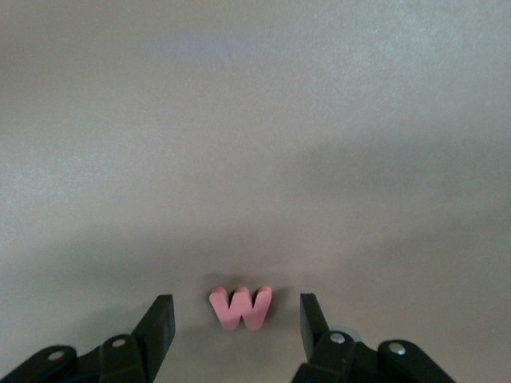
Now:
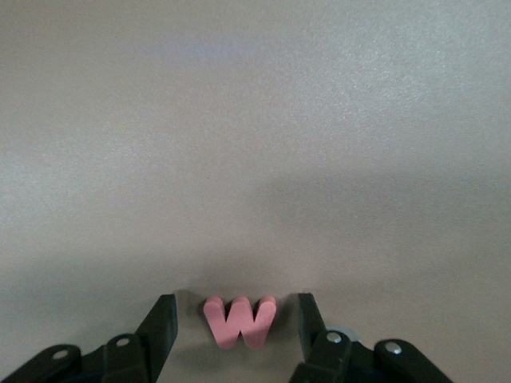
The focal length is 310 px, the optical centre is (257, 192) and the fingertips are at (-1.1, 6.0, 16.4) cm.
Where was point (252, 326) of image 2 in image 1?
[252, 312]
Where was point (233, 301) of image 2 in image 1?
[235, 291]
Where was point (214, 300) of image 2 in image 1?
[218, 289]
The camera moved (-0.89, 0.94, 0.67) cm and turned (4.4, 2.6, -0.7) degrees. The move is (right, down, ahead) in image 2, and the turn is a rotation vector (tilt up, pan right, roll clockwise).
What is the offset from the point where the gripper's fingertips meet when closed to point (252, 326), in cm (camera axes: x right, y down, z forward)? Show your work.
In image 1: (252, 312)
Lens distortion: small
Without the rotation = (252, 312) rotated by (-4.4, -2.6, 0.7) degrees = (236, 340)
Shift in x = 236 - 252 = -16 px
Pixels from centre = 236 - 257 = -21 px
Depth = (focal length * move right - pixels from centre * move ahead) / shift = (310 * (-0.89) - (-21) * 0.67) / (-16) = (-275.9 - (-14.07)) / (-16) = -261.83 / (-16) = 16.4 cm
Right of the camera = (x - centre x) * depth / focal length = (252 - 257) * 16.4 / 310 = -0.3 cm
Down from the camera = (y - centre y) * depth / focal length = (326 - 192) * 16.4 / 310 = 7.1 cm
From the fingertips = (right, down, depth) - fingertips = (-0.3, 7.1, 16.4) - (-1.1, 6.0, 16.4) = (0.8, 1.1, 0.0) cm
Is that point where the fingertips would close? maybe
